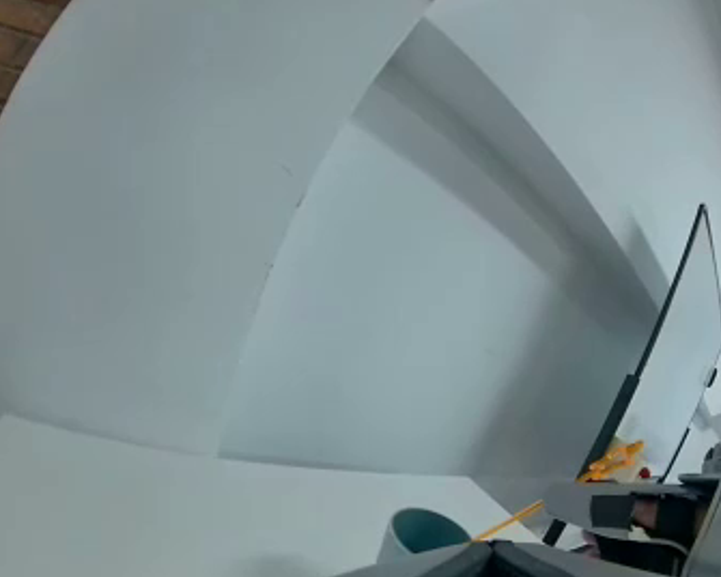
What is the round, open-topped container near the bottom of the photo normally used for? A cup like that is normally used for holding drinks.
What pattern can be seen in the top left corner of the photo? There is a brown brick pattern there.
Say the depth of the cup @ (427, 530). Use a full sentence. The estimated depth of the cup @ (427, 530) from the camera is 23.7 cm.
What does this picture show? A tilted wide-angle view of a pale room corner shows a white table with a cup on it, an orange item on a thin stick, and a whiteboard-like panel on a stand at the right.
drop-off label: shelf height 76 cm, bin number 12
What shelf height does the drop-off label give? The label gives a shelf height of 76 cm.
